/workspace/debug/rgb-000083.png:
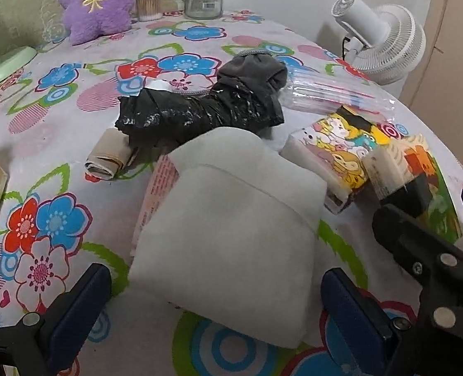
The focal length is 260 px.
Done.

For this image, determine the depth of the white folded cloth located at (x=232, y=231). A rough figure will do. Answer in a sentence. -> It's 0.09m away.
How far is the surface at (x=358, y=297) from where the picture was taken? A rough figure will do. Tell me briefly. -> Depth: 0.08m.
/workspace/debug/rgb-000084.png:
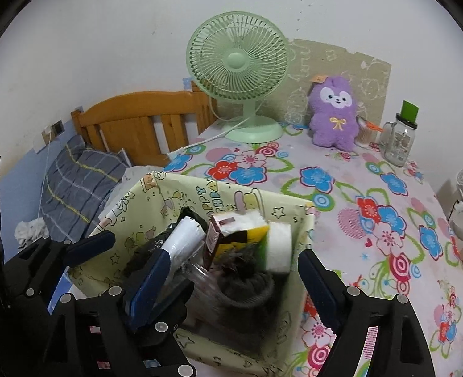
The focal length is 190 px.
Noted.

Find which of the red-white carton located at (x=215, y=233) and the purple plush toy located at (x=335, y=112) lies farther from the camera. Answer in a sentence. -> The purple plush toy is the more distant one.
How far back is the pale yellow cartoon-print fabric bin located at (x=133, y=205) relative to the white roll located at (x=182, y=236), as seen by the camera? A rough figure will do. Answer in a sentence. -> Depth difference is 0.04m.
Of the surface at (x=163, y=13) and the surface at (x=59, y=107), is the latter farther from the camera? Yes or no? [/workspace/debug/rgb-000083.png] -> no
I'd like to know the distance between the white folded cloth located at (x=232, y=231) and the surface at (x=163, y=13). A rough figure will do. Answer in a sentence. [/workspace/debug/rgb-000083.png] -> I get 0.58m.
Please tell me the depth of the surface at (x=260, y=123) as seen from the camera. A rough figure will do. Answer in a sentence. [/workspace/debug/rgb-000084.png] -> I'd estimate 0.52m.
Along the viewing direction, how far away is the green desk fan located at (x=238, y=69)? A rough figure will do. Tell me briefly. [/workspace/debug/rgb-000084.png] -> Somewhere near 0.33m.
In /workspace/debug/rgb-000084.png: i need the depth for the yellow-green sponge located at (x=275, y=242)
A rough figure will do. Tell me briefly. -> Roughly 0.16m from the viewpoint.
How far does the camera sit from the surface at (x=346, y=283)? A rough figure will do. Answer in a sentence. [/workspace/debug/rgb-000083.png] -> Its depth is about 0.09m.
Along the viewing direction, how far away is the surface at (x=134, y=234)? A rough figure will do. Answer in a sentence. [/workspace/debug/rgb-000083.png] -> I'd estimate 0.12m.
